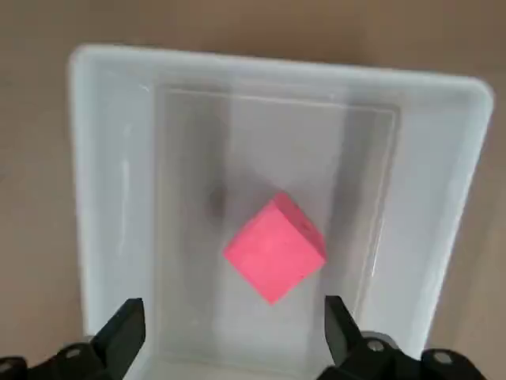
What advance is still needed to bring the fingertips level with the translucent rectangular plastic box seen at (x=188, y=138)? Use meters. about 0.137 m
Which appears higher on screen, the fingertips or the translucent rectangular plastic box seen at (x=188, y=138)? the translucent rectangular plastic box seen at (x=188, y=138)
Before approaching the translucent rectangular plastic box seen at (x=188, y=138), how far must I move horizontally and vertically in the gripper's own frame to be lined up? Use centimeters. left 5.2 cm, up 8.8 cm
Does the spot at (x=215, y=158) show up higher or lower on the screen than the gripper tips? higher
